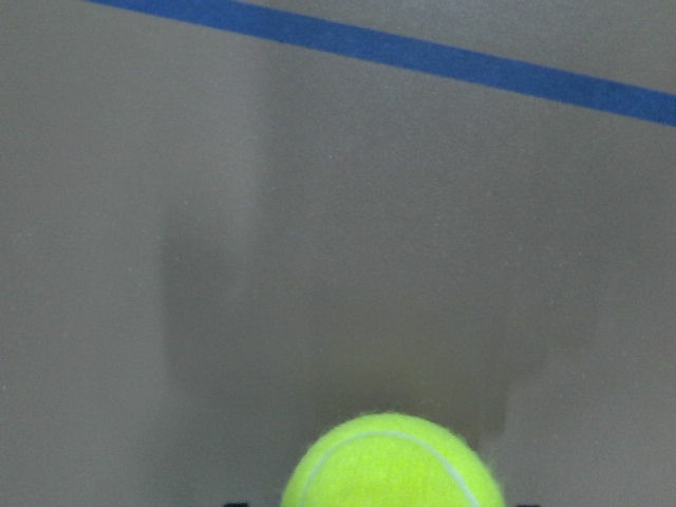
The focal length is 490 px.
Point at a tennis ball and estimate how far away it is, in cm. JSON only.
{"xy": [378, 459], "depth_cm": 13.4}
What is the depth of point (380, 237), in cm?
17.2
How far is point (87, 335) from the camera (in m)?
0.180
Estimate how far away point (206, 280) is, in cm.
17.6
